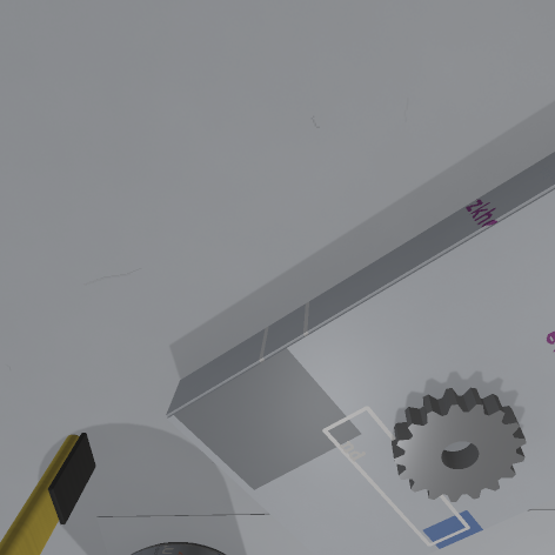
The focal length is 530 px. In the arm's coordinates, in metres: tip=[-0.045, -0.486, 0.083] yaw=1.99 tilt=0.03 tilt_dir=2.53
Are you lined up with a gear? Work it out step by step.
Gear: at (455, 426)
Spot straight below the gripper: (335, 256)
Error right in the image ≈ 0.045 m
Error up in the image ≈ -0.055 m
Image right, in the arm's axes = (cos(yaw), sin(yaw)) = (cos(1.99), sin(1.99)) = (-0.407, 0.913)
Image up, in the arm's axes = (-sin(yaw), cos(yaw)) = (-0.913, -0.407)
Move = error right × image right + error up × image up = 0.045 × (-0.407, 0.913) + (-0.055) × (-0.913, -0.407) = (0.032, 0.063) m
Target = tip + move = (-0.045, -0.486) + (0.032, 0.063) = (-0.013, -0.423) m
Distance to move = √(0.032² + 0.063²) = 0.071 m
Lined up (within 0.02 m)? 0.071 ≥ 0.02, so no
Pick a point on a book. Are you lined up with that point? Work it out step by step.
Book: at (462, 312)
Spot straight below the gripper: (335, 256)
Error right in the image ≈ 0.044 m
Error up in the image ≈ -0.011 m
Image right, in the arm's axes = (cos(yaw), sin(yaw)) = (cos(1.99), sin(1.99)) = (-0.407, 0.913)
Image up, in the arm's axes = (-sin(yaw), cos(yaw)) = (-0.913, -0.407)
Move = error right × image right + error up × image up = 0.044 × (-0.407, 0.913) + (-0.011) × (-0.913, -0.407) = (-0.008, 0.045) m
Target = tip + move = (-0.045, -0.486) + (-0.008, 0.045) = (-0.053, -0.441) m
Distance to move = √((-0.008)² + 0.045²) = 0.046 m
Lined up (within 0.02 m)? 0.046 ≥ 0.02, so no
